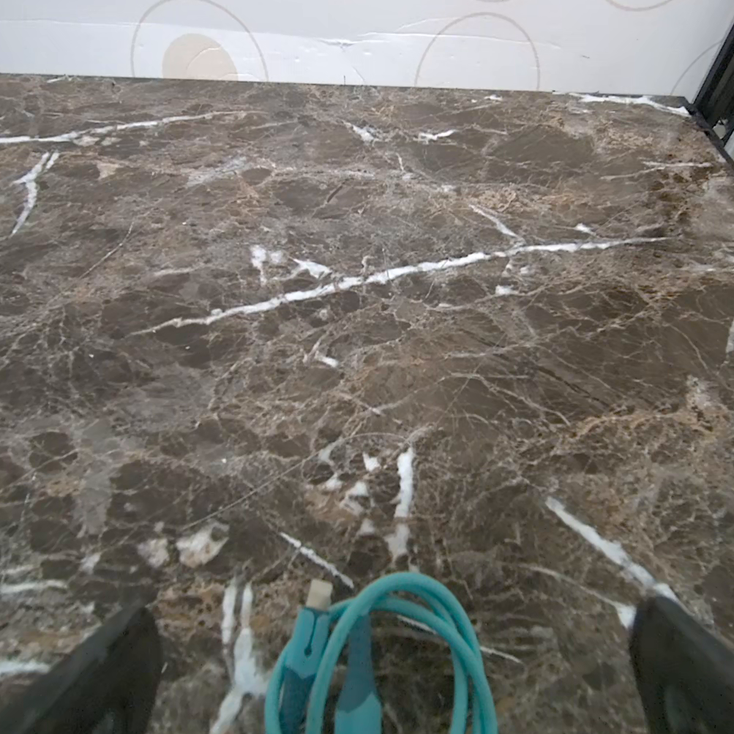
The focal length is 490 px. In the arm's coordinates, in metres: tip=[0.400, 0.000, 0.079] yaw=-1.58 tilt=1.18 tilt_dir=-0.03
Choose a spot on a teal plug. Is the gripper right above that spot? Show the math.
Teal plug: at (356, 711)
Spot straight below the gripper: (386, 688)
Gap right in the picture ~ -0.008 m
Gap up in the picture ~ -0.007 m
Picture right, in the arm's axes = (cos(yaw), sin(yaw)) = (cos(-1.58), sin(-1.58)) = (-0.009, -1.000)
Picture up, in the arm's axes = (-sin(yaw), cos(yaw)) = (1.000, -0.009)
Move = gap right * picture right + gap up * picture up = -0.008 * (-0.009, -1.000) + (-0.007) * (1.000, -0.009) = (-0.007, 0.008) m
Target = tip + move = (0.400, 0.000) + (-0.007, 0.008) = (0.393, 0.008) m
Distance to move = sqrt((-0.007)**2 + 0.008**2) = 0.011 m
Lined up (within 0.02 m)? 0.011 < 0.02, so yes
